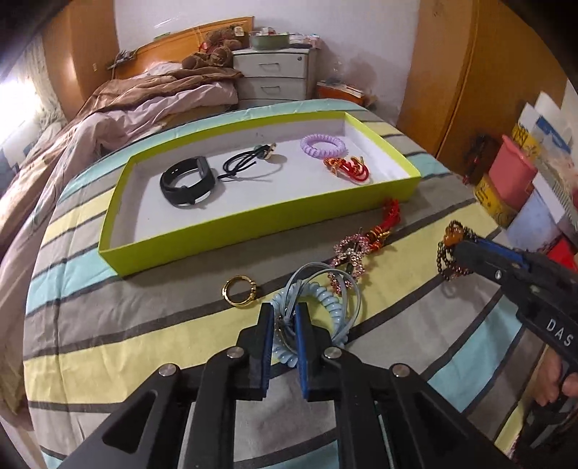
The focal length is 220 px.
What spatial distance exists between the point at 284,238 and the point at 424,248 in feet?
0.398

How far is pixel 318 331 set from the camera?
0.306 feet

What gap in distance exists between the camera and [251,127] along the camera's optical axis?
234mm

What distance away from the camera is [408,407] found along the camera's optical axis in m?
0.047

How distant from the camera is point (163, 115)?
2.092 feet

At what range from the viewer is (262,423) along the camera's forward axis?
0.097 meters

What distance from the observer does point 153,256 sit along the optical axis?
0.142 m

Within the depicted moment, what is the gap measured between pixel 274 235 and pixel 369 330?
98 millimetres

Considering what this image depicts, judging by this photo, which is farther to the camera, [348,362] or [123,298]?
[123,298]

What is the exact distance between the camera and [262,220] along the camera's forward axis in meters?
0.151

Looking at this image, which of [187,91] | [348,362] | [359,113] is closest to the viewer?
[348,362]

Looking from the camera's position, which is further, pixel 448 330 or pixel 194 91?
pixel 194 91

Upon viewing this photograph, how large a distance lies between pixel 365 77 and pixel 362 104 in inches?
9.84

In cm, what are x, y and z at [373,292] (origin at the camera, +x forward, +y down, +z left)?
(14.5, 2.8, -6.1)

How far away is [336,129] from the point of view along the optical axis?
0.858 ft

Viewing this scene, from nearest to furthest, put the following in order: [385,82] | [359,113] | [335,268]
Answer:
[335,268], [359,113], [385,82]

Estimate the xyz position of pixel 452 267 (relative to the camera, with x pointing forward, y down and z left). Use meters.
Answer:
(0.126, 0.011, -0.118)

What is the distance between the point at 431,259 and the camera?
0.159 metres

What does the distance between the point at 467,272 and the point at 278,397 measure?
153 mm

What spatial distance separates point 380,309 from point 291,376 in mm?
73

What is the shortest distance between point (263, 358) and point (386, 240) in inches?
5.48

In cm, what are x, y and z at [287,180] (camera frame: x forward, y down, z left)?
(20.5, -6.9, -0.1)

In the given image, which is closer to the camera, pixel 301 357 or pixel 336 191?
pixel 301 357
